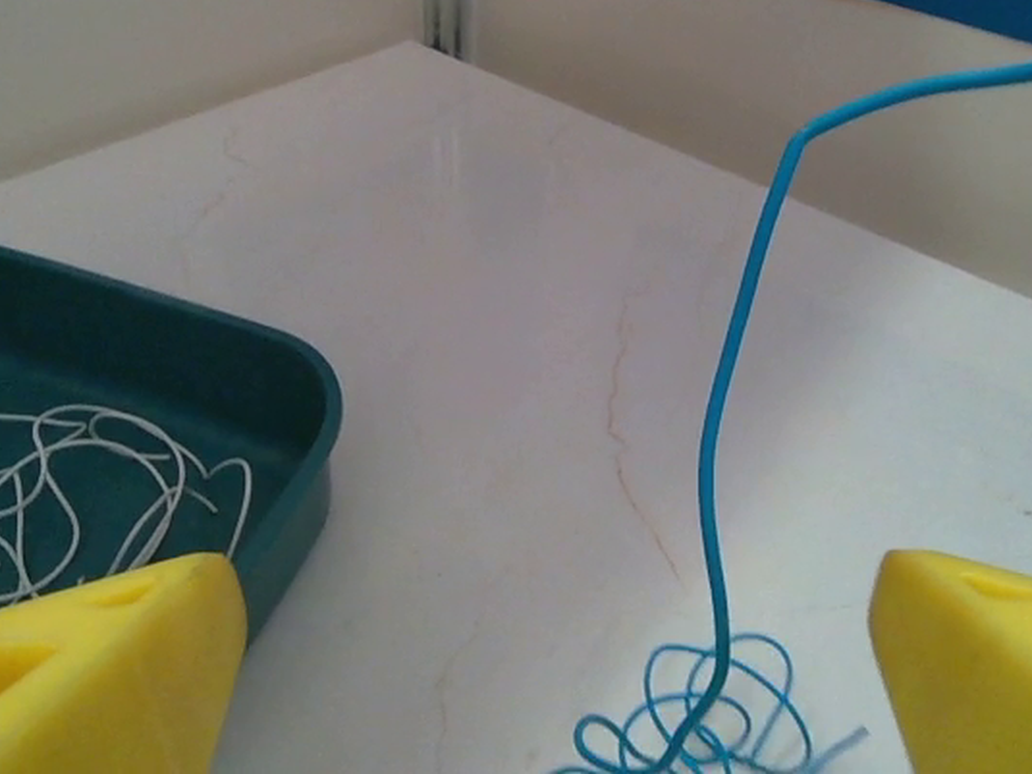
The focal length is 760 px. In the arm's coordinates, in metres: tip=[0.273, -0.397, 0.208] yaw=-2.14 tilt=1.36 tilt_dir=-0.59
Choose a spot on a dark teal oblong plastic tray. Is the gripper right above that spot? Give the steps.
Dark teal oblong plastic tray: at (29, 334)
Spot straight below the gripper: below the image
Offset right in the image ~ -0.231 m
Offset up in the image ~ 0.217 m
Image right, in the arm's axes = (cos(yaw), sin(yaw)) = (cos(-2.14), sin(-2.14)) = (-0.539, -0.842)
Image up, in the arm's axes = (-sin(yaw), cos(yaw)) = (0.842, -0.539)
Move = offset right * image right + offset up * image up = -0.231 * (-0.539, -0.842) + 0.217 * (0.842, -0.539) = (0.307, 0.078) m
New position = tip + move = (0.273, -0.397) + (0.307, 0.078) = (0.580, -0.319) m
Length of the move = sqrt(0.307**2 + 0.078**2) = 0.317 m
Lined up (within 0.02 m)? 0.317 >= 0.02, so no
